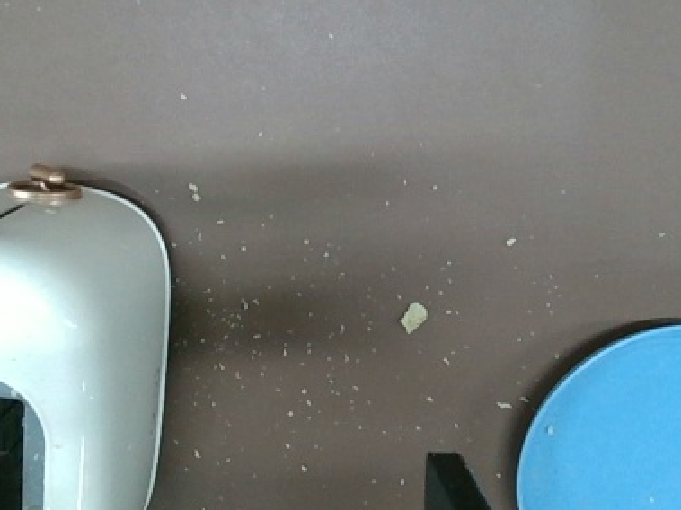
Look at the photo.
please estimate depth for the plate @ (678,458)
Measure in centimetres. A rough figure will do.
approximately 44 centimetres

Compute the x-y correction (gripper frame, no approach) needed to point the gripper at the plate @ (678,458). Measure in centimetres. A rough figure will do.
27 centimetres right; 12 centimetres down

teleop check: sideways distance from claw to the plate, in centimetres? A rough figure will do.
27 centimetres right

